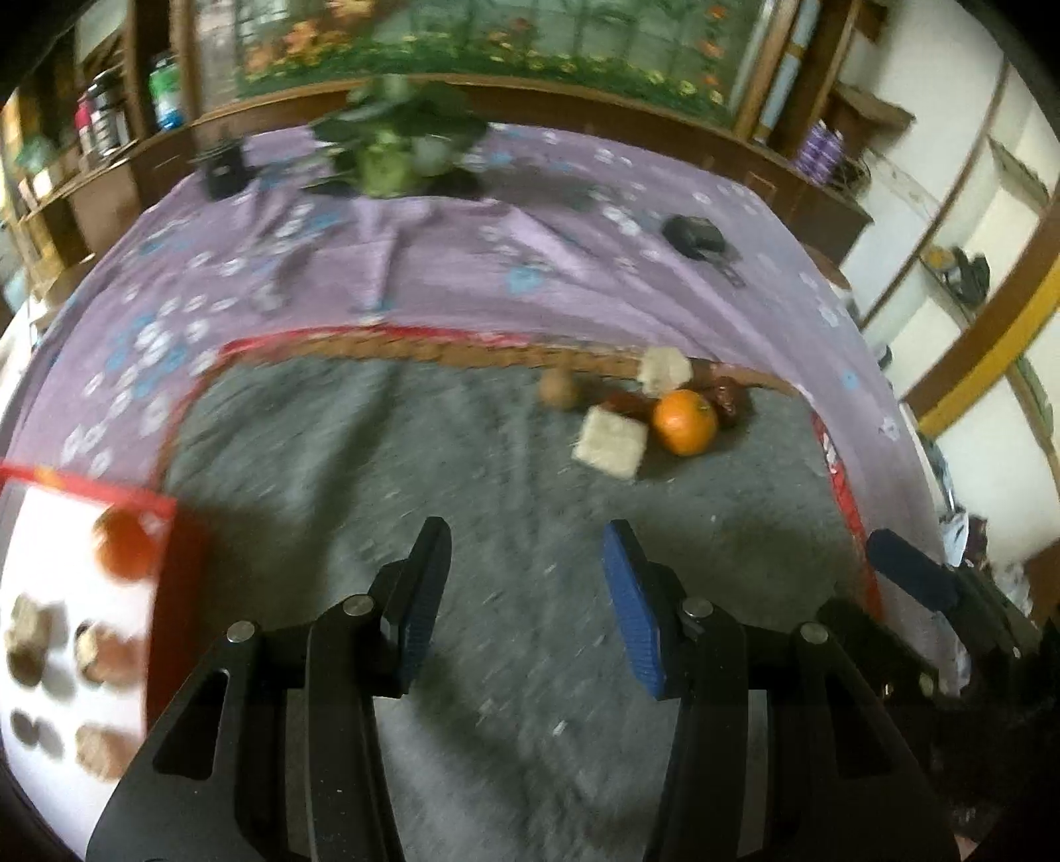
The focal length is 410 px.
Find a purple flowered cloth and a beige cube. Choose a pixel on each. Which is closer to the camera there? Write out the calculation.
Purple flowered cloth: at (564, 252), depth ~ 27.9 cm
Beige cube: at (613, 444), depth ~ 17.1 cm
Comparison: 17.1 < 27.9
Closer: beige cube
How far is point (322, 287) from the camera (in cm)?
23.7
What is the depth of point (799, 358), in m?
0.275
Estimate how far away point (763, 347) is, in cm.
26.9
